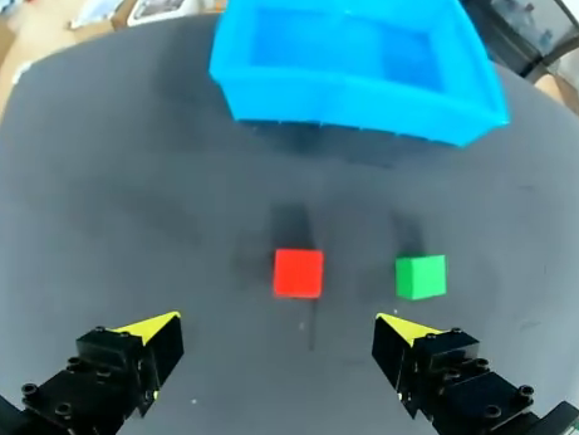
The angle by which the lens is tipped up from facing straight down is 8°.
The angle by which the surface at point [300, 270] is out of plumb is 88°.
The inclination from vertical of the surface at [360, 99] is 7°.
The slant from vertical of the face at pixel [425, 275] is 88°.
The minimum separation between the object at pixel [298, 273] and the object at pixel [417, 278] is 6.5 cm.
